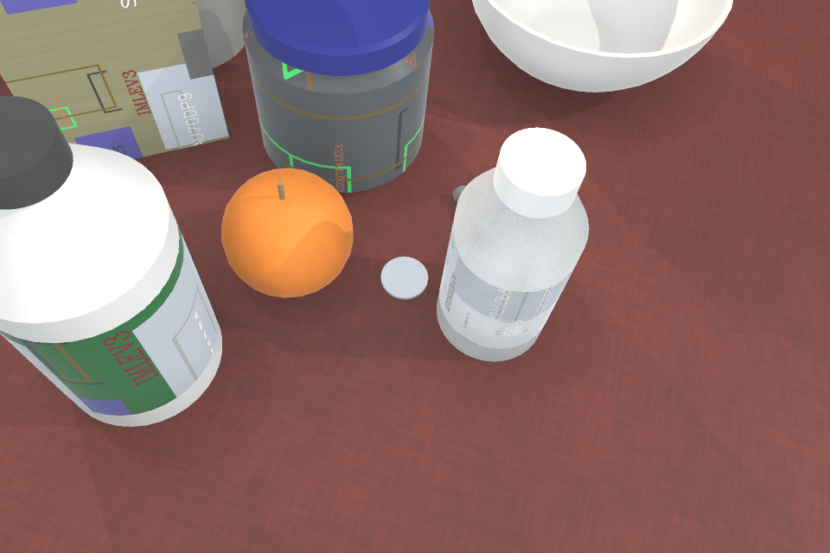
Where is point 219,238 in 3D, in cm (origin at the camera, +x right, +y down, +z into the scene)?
(-9.8, -1.9, 34.5)

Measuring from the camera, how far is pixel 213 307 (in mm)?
326

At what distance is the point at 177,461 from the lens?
28.9 cm

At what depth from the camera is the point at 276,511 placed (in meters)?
0.28

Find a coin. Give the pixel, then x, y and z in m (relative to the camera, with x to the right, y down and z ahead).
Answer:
(404,277), at (-0.005, 0.001, 0.338)

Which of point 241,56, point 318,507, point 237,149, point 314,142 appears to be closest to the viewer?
point 318,507

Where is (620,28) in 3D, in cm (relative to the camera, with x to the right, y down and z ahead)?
(13.0, -15.7, 43.6)

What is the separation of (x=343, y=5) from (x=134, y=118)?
12.5cm

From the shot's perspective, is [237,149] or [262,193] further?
[237,149]

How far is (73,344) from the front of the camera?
0.729 ft

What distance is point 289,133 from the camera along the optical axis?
326 mm

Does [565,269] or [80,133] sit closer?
[565,269]

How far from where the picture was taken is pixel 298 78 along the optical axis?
0.29m

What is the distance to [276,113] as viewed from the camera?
32.1 centimetres

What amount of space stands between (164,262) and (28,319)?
4.3 cm

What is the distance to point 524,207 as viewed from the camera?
0.24m

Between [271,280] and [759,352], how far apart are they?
0.23 metres

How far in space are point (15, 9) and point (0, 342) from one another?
0.14 meters
